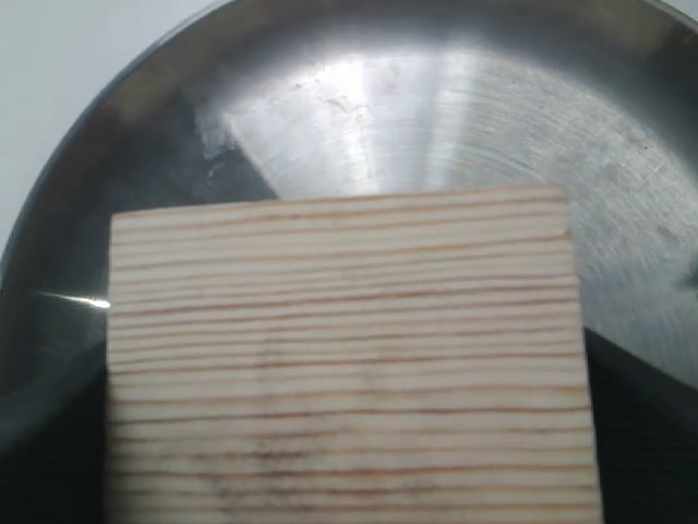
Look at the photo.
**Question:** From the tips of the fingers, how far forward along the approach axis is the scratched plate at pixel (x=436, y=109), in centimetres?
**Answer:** Looks like 7.6 cm.

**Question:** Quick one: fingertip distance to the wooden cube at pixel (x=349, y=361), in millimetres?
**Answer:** Around 41 mm to the wooden cube at pixel (x=349, y=361).

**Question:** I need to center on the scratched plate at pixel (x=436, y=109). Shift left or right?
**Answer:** right

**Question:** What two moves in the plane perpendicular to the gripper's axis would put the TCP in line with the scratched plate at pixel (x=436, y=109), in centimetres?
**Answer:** The alignment correction needed for the scratched plate at pixel (x=436, y=109) in the end effector's frame is 2.7 cm to the right and 5.0 cm up.

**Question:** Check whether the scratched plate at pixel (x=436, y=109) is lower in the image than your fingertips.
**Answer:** No.

